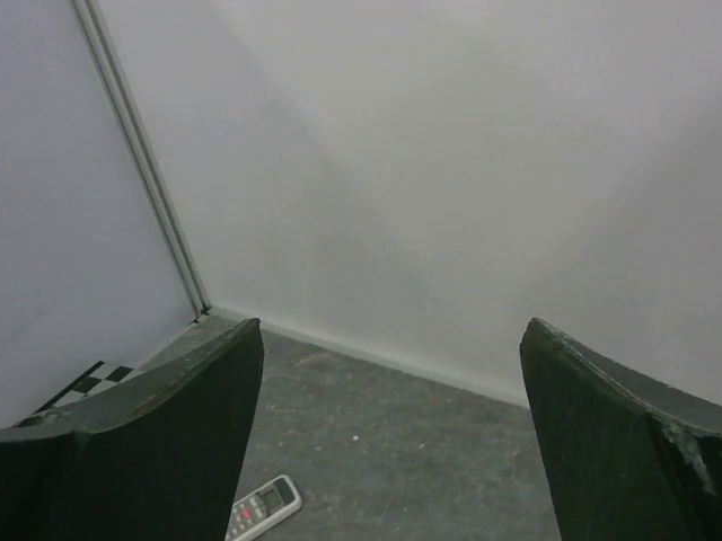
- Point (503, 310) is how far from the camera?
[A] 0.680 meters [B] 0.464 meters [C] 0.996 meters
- [A] 0.680 meters
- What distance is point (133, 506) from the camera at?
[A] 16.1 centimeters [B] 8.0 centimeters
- [B] 8.0 centimeters
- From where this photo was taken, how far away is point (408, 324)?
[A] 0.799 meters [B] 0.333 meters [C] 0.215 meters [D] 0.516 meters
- [A] 0.799 meters
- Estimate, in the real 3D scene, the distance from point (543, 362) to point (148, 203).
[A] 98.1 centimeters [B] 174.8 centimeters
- [A] 98.1 centimeters
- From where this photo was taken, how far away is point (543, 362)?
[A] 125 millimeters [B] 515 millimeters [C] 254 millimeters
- [A] 125 millimeters
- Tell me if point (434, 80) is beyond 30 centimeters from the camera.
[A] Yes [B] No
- [A] Yes
